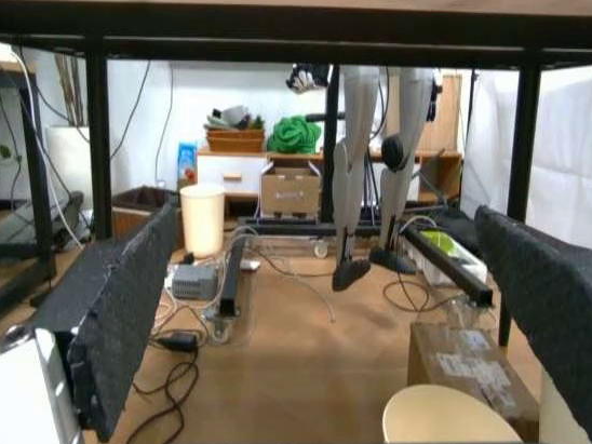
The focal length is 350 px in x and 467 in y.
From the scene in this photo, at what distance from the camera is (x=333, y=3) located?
51.1 centimetres

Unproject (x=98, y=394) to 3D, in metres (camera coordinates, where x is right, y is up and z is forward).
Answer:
(-0.041, -0.027, 0.072)

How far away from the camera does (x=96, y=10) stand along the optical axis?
543 millimetres

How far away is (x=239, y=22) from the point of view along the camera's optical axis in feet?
1.855

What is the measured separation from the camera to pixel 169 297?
1.551 metres

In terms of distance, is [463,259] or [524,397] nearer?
[524,397]

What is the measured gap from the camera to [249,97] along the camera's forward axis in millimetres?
2572

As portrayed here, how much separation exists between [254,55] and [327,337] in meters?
0.840

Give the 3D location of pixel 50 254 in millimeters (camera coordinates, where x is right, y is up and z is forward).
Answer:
(-1166, -115, 1627)

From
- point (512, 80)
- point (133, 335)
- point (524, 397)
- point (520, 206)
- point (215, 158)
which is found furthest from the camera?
point (215, 158)

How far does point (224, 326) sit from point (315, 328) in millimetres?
368

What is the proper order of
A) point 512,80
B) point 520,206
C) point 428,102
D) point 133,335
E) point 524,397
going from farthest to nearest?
point 512,80, point 428,102, point 520,206, point 524,397, point 133,335

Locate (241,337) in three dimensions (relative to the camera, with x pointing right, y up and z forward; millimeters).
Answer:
(-207, -329, 1334)

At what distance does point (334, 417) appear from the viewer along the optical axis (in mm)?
1024

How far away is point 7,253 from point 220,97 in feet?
4.868

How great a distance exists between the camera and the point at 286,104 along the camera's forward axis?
8.497 feet

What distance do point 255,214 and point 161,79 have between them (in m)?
1.051

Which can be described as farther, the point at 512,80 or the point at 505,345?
the point at 512,80

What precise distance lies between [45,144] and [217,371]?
1.897 m

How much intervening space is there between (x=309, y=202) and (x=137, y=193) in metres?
1.093

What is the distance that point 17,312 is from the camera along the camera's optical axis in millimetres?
1346

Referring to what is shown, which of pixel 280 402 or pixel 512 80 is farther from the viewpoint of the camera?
pixel 512 80

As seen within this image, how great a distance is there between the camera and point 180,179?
243.9cm
